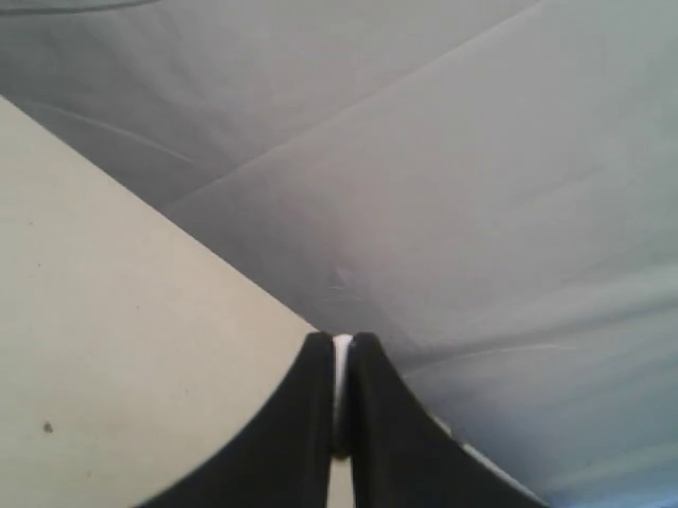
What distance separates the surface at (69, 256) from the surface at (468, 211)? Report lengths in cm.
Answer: Approx. 48.1 cm
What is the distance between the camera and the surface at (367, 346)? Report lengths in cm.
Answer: Approx. 10.7 cm
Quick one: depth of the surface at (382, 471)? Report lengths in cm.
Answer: Approx. 6.7 cm
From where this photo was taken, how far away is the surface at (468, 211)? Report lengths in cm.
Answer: Approx. 66.2 cm
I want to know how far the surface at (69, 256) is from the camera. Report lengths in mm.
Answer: Approx. 309 mm
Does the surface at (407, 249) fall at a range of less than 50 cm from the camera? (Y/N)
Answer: N
